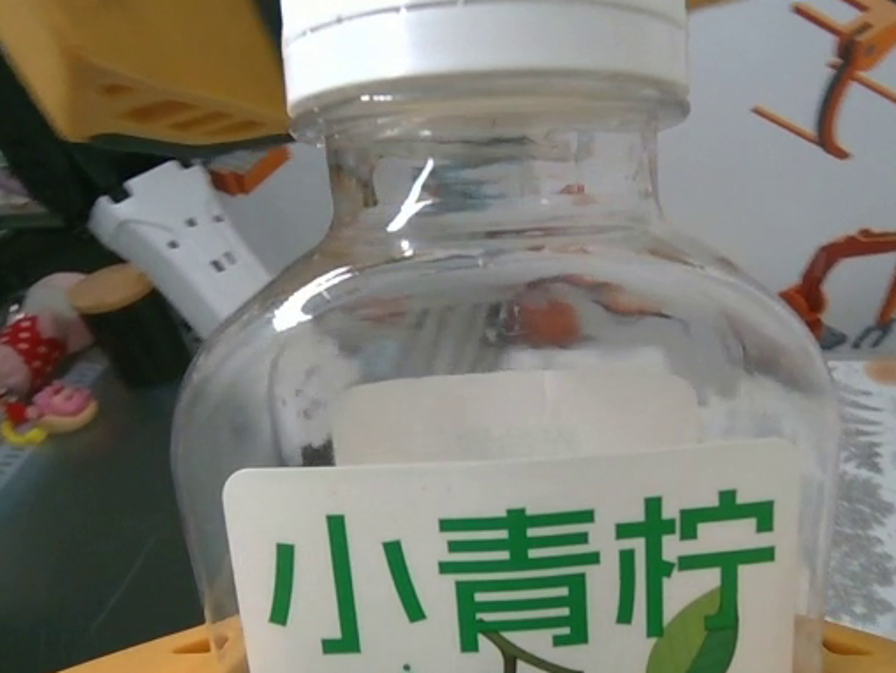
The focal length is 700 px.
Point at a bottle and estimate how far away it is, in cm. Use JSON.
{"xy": [507, 453], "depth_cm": 5.9}
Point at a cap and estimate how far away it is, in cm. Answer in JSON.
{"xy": [358, 30], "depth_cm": 6.4}
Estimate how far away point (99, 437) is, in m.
0.728
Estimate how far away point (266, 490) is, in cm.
6.1
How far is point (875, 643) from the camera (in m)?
0.081
